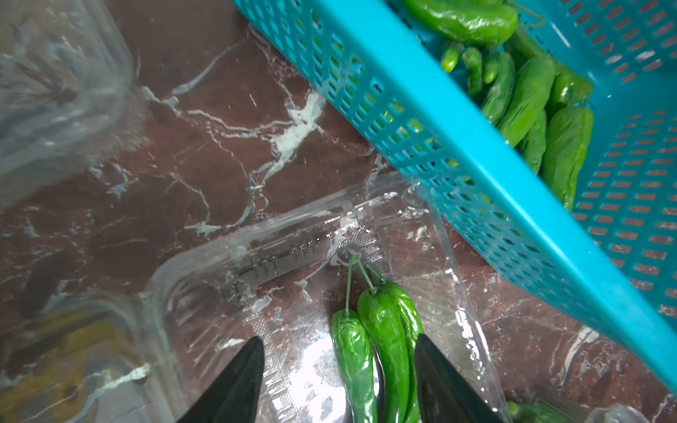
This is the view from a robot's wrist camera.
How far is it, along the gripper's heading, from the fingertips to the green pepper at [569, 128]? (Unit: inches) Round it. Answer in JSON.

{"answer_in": 4}

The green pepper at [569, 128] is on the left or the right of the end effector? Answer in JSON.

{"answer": "right"}

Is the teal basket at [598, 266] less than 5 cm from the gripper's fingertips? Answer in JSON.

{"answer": false}

